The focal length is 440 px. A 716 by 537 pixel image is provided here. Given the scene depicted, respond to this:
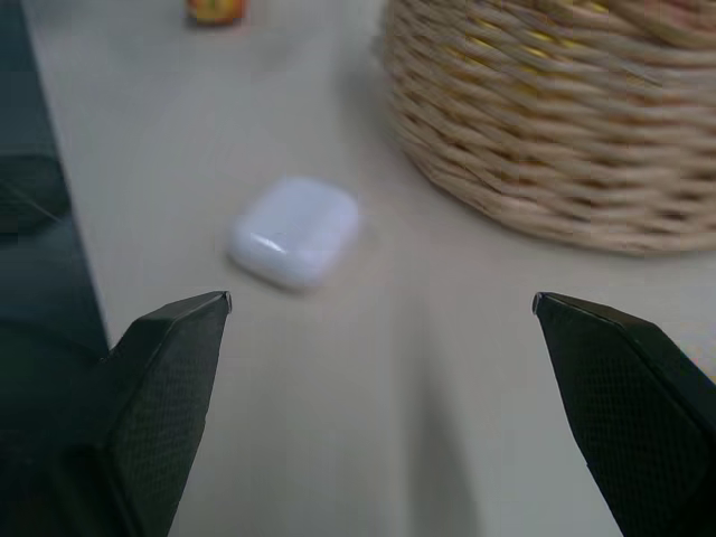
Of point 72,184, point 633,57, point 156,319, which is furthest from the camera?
point 72,184

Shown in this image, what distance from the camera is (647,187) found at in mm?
169

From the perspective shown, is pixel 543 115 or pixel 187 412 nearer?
pixel 187 412

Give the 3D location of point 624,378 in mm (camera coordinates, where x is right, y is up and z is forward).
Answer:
(44, -18, 69)

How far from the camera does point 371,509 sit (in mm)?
134

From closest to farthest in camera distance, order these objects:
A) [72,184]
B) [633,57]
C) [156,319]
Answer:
1. [156,319]
2. [633,57]
3. [72,184]

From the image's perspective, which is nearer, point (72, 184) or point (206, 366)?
point (206, 366)

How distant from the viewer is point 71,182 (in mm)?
240

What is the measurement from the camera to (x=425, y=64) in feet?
0.63

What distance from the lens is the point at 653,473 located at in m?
0.06

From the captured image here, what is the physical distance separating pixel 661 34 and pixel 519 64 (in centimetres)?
4.2

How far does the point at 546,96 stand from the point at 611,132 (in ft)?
0.09

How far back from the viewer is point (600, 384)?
0.249ft

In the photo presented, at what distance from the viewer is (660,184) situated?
6.64 inches

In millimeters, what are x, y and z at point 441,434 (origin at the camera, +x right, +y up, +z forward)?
(31, -57, 149)

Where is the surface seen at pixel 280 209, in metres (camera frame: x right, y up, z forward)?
(-0.032, 0.026, 0.203)

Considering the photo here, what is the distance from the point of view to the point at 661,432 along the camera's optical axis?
6.1 cm

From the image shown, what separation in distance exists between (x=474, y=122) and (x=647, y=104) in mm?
61

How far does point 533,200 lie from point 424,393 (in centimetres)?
9.6

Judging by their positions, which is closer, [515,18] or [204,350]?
[204,350]

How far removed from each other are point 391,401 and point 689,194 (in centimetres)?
14.6

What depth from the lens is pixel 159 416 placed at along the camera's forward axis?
65mm

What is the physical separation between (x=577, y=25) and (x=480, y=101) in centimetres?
4.4
